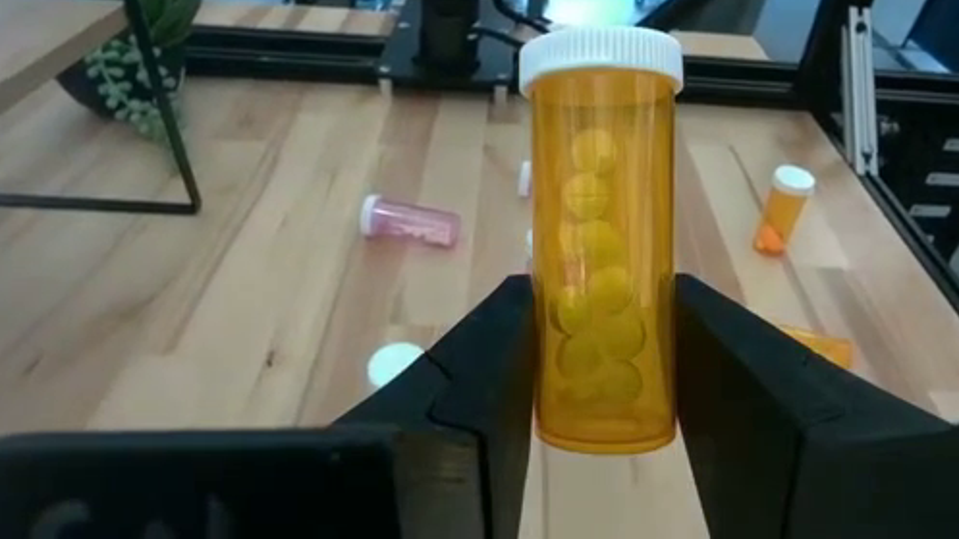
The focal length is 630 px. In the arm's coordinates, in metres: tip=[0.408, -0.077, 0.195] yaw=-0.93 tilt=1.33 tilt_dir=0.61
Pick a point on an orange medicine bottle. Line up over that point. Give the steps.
Orange medicine bottle: at (599, 72)
Going straight down, the gripper lands at: (596, 306)
Error right in the image ~ -0.005 m
Error up in the image ~ 0.009 m
Image right, in the arm's axes = (cos(yaw), sin(yaw)) = (cos(-0.93), sin(-0.93)) = (0.598, -0.802)
Image up, in the arm's axes = (-sin(yaw), cos(yaw)) = (0.802, 0.598)
Move = error right * image right + error up * image up = -0.005 * (0.598, -0.802) + 0.009 * (0.802, 0.598) = (0.004, 0.009) m
Goal = tip + move = (0.408, -0.077) + (0.004, 0.009) = (0.412, -0.068) m
Length of the move = sqrt(0.004**2 + 0.009**2) = 0.010 m
Lined up before the move (within 0.02 m)? 0.010 < 0.02, so yes
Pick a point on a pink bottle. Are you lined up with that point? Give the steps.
Pink bottle: at (402, 221)
Going straight down, the gripper lands at: (596, 306)
Error right in the image ~ -0.085 m
Error up in the image ~ 0.256 m
Image right, in the arm's axes = (cos(yaw), sin(yaw)) = (cos(-0.93), sin(-0.93)) = (0.598, -0.802)
Image up, in the arm's axes = (-sin(yaw), cos(yaw)) = (0.802, 0.598)
Move = error right * image right + error up * image up = -0.085 * (0.598, -0.802) + 0.256 * (0.802, 0.598) = (0.154, 0.221) m
Goal = tip + move = (0.408, -0.077) + (0.154, 0.221) = (0.562, 0.144) m
Length of the move = sqrt(0.154**2 + 0.221**2) = 0.269 m
Lined up (within 0.02 m)? 0.269 >= 0.02, so no
